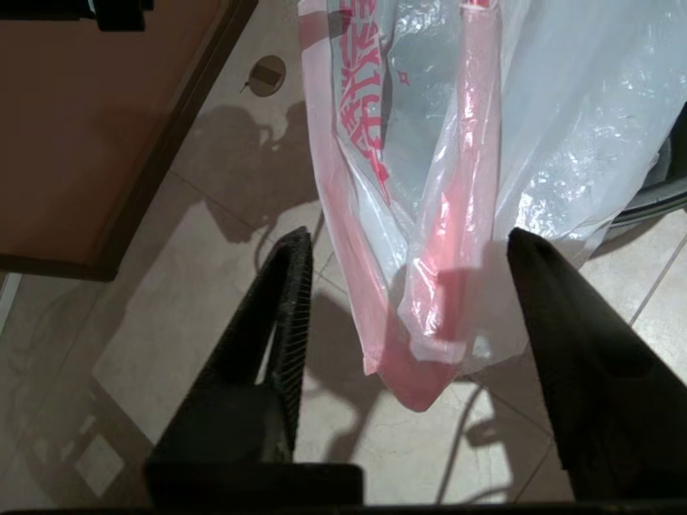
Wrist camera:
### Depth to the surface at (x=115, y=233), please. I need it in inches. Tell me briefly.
About 26.7 inches.

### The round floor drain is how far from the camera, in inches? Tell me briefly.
Looks like 24.2 inches.

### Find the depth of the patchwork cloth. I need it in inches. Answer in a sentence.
The camera can't see the patchwork cloth from here.

